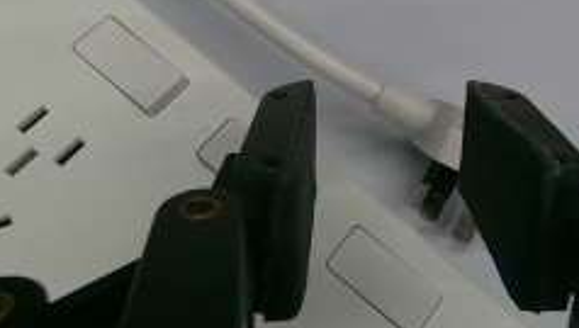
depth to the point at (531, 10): 18.7 centimeters
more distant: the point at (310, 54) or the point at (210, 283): The point at (310, 54)
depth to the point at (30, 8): 14.7 centimeters
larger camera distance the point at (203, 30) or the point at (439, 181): The point at (203, 30)
